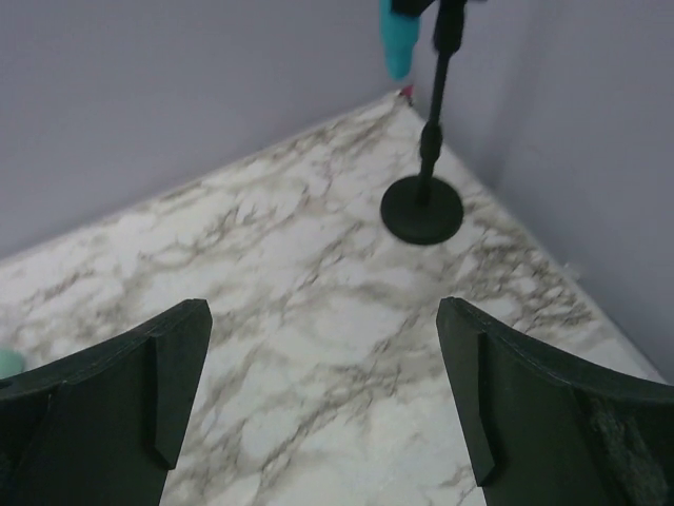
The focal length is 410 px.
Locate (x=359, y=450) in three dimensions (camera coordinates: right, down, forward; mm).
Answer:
(20, 200, 422)

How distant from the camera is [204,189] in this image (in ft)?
2.004

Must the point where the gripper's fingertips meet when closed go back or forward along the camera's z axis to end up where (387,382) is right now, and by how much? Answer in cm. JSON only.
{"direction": "forward", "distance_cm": 30.4}

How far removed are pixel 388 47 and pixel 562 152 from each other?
25.3 cm

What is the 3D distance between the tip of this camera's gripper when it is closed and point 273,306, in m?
0.370

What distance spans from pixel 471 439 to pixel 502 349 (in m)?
0.038

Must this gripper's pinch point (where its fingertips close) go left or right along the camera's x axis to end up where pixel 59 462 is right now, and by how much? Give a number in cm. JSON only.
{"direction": "left", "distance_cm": 4.1}

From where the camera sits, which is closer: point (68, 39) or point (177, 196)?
point (68, 39)

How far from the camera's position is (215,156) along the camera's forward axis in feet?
2.020

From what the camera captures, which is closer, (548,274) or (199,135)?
(548,274)

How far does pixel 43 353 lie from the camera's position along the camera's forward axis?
500mm

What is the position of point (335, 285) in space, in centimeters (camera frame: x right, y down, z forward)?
(-0.5, 3.7, 51.6)

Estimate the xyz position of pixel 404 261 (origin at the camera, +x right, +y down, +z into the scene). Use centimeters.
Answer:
(8.2, 0.9, 52.5)

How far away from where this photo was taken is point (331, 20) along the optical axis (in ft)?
1.751

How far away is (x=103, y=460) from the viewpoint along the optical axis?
8.2 cm

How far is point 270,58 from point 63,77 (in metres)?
0.237

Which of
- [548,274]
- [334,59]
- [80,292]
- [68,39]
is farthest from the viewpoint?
[334,59]

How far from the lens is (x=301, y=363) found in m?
0.471

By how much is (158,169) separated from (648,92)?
0.573 m

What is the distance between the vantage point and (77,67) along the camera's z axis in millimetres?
438

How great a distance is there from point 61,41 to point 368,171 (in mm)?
386

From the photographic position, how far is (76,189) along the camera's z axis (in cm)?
54.9

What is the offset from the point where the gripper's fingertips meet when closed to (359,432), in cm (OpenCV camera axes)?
(2.7, 16.6, 28.1)

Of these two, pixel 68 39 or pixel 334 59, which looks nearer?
pixel 68 39

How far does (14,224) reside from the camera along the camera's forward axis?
0.546 metres

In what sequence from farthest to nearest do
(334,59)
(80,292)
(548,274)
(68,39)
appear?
1. (334,59)
2. (80,292)
3. (548,274)
4. (68,39)

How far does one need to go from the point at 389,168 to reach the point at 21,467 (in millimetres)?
576
